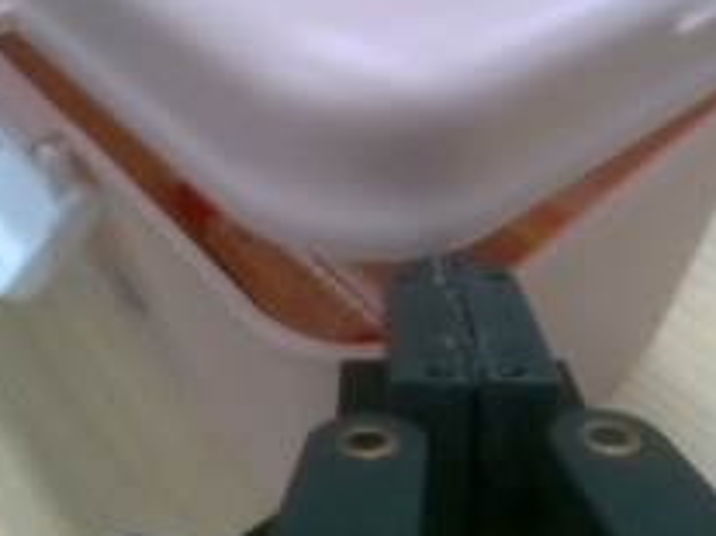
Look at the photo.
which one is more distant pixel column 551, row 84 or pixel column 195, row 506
pixel column 195, row 506
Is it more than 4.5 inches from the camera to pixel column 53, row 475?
Yes
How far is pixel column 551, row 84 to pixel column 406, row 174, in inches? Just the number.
1.1
